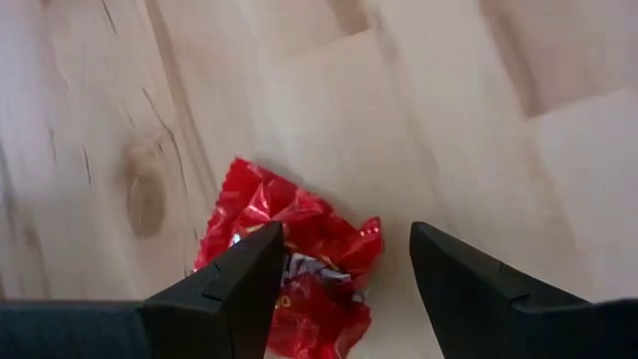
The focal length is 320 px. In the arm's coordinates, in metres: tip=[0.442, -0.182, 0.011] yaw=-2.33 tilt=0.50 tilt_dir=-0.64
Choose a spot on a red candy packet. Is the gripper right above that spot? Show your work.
Red candy packet: pixel (322, 313)
Going straight down, the gripper lands at: (350, 238)
Gap right in the image ≈ -0.009 m
Gap up in the image ≈ -0.024 m
Image right, in the arm's axes = (cos(yaw), sin(yaw)) = (cos(-2.33), sin(-2.33)) = (-0.688, -0.725)
Image up, in the arm's axes = (-sin(yaw), cos(yaw)) = (0.725, -0.688)
Move = gap right × image right + gap up × image up = -0.009 × (-0.688, -0.725) + (-0.024) × (0.725, -0.688) = (-0.011, 0.023) m
Goal = tip + move = (0.442, -0.182) + (-0.011, 0.023) = (0.431, -0.159) m
Distance to move = √((-0.011)² + 0.023²) = 0.025 m
Lined up (within 0.02 m)? 0.025 ≥ 0.02, so no
